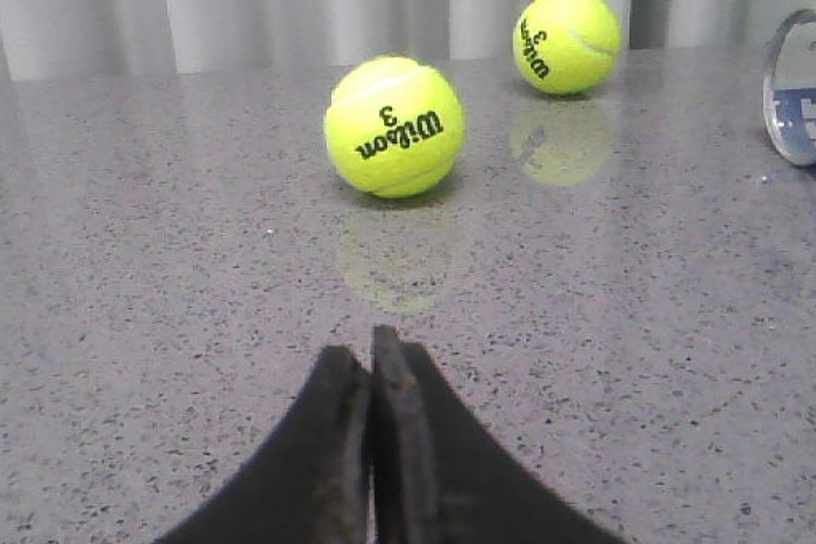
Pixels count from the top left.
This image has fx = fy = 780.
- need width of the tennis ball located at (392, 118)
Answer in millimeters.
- around 61 mm
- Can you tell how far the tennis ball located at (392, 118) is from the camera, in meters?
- around 0.338 m
